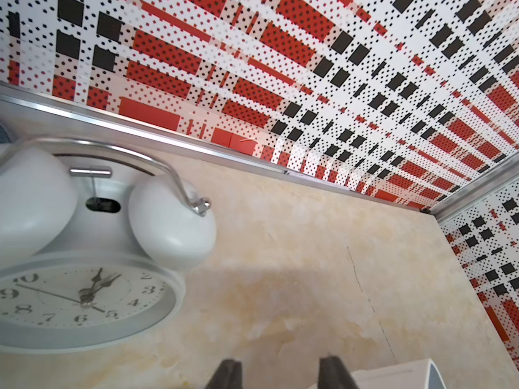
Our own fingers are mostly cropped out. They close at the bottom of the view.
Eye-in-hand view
**How distant is the white twin-bell alarm clock from the gripper fingertips (cm)? Number only.**
10.0

